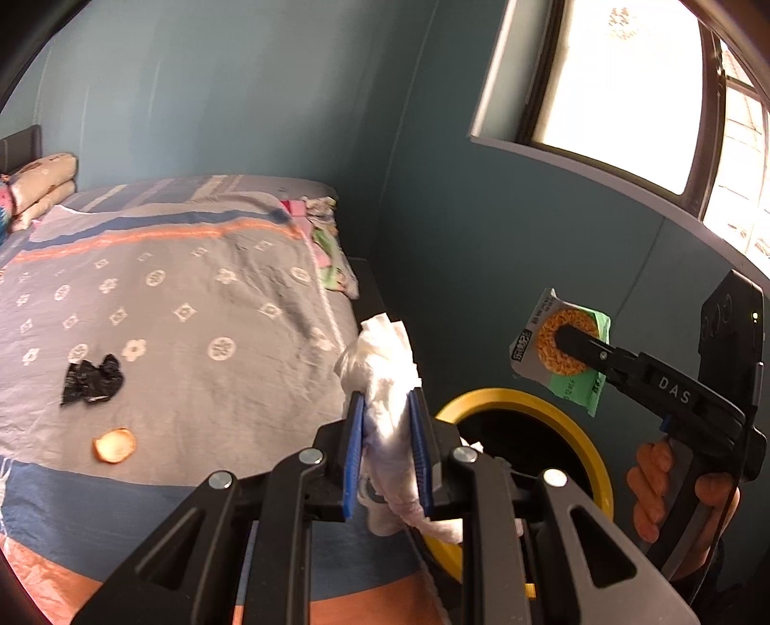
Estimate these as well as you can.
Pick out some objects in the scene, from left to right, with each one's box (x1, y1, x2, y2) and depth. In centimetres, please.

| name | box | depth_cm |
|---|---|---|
| colorful folded cloth | [282, 197, 359, 300] | 88.4 |
| yellow black trash bin | [424, 388, 614, 581] | 37.2 |

